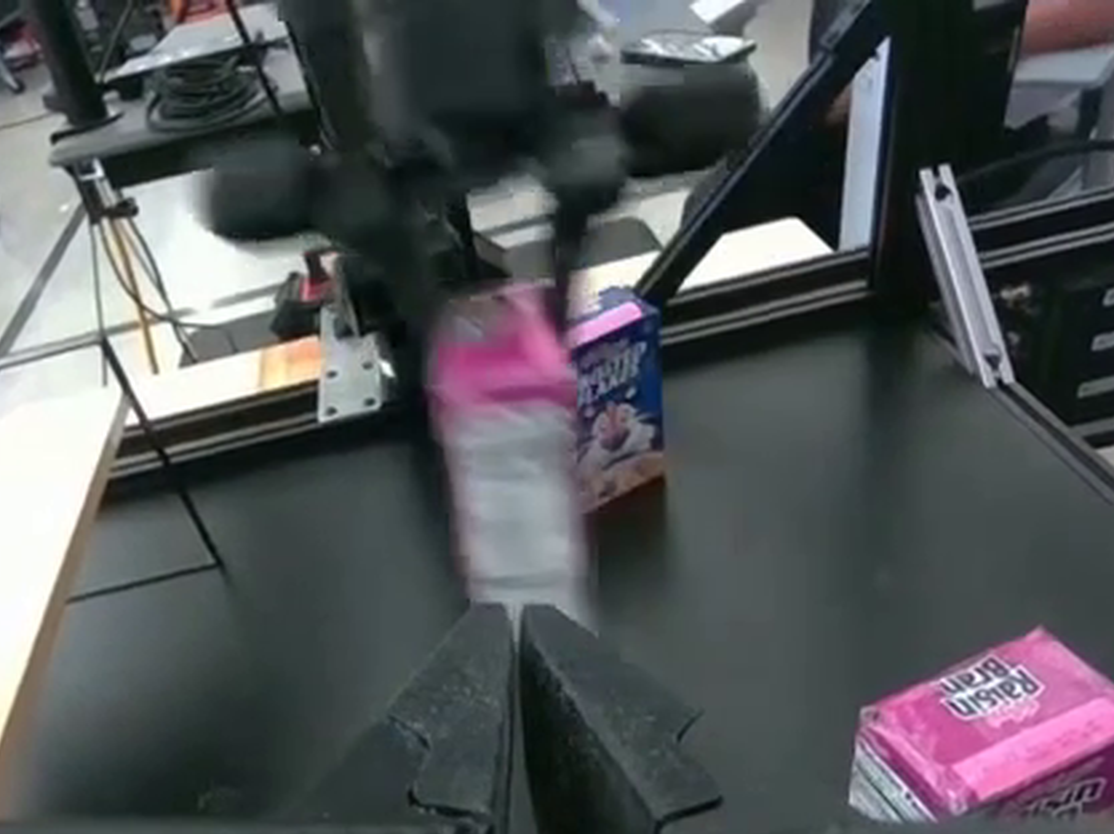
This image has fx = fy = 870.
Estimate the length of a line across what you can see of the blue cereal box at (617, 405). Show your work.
Physical span ~ 12.6 cm
Edge pixels: (612, 289), (621, 492)
Span in pixels = sqrt((621 - 612)**2 + (492 - 289)**2) = 203 px
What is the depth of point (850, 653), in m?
0.429
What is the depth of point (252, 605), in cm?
54.7
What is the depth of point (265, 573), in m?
0.566
